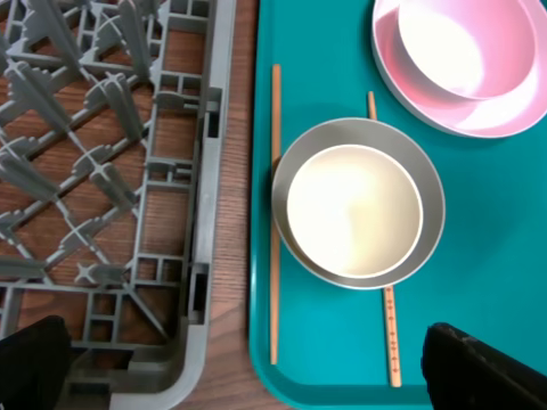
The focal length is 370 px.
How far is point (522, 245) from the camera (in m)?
0.321
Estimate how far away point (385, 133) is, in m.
0.260
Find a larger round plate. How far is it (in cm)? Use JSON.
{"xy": [521, 97], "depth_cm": 34.0}
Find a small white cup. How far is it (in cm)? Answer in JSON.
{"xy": [352, 211], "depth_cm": 21.5}
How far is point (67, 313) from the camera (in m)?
0.258
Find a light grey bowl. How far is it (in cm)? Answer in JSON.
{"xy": [431, 211], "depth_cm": 25.4}
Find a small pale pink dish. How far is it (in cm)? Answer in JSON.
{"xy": [454, 46], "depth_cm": 34.6}
